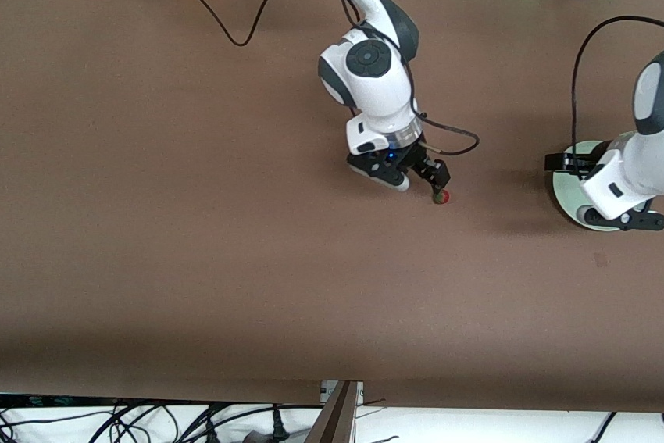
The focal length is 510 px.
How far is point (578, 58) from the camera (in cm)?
118.9
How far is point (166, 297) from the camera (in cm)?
101.6
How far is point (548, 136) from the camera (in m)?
1.125
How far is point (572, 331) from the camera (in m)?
0.996
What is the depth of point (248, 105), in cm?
115.2
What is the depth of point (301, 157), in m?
1.113
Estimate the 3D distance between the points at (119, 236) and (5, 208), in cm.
25.9
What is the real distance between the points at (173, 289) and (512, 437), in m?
0.710
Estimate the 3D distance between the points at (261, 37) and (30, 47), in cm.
54.5
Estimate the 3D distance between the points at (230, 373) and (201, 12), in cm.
82.0
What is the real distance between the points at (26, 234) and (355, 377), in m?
0.735
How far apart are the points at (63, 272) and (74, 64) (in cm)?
48.1
